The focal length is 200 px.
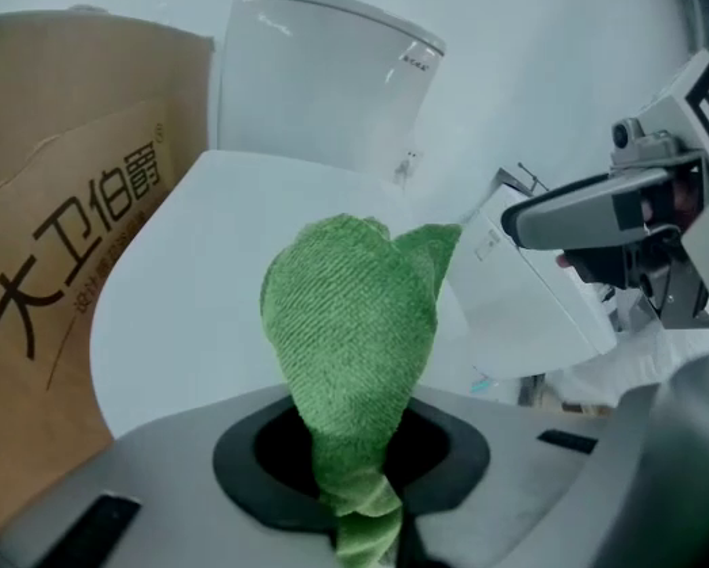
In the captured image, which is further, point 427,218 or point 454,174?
point 427,218

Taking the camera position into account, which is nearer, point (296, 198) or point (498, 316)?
point (296, 198)

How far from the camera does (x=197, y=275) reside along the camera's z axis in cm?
15.7

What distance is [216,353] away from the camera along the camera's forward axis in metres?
0.13

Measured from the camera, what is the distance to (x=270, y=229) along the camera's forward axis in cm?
21.6

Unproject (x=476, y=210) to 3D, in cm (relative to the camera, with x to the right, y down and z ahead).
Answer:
(53.1, -31.4, 78.7)

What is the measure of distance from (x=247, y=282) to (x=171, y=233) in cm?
10.6

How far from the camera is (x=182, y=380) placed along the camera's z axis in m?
0.11

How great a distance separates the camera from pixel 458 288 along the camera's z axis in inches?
29.39

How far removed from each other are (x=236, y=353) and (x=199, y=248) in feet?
0.37

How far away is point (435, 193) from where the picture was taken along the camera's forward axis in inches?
27.49

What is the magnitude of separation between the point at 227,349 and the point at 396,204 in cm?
32.9

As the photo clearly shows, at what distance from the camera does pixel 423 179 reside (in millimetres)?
649

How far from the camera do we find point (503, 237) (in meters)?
0.58

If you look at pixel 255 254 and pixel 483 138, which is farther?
pixel 483 138

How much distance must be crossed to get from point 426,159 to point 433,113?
5.83 inches

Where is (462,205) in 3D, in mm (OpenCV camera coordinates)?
(448, -321, 756)

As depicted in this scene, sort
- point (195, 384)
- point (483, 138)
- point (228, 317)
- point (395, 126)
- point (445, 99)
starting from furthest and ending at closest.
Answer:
point (483, 138) → point (445, 99) → point (395, 126) → point (228, 317) → point (195, 384)

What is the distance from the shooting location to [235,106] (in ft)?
0.81

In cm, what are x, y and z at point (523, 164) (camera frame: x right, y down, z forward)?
(69.9, -48.1, 62.8)

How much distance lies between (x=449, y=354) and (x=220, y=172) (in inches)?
14.81

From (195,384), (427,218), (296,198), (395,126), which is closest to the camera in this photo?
(195,384)

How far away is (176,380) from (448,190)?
2.840ft
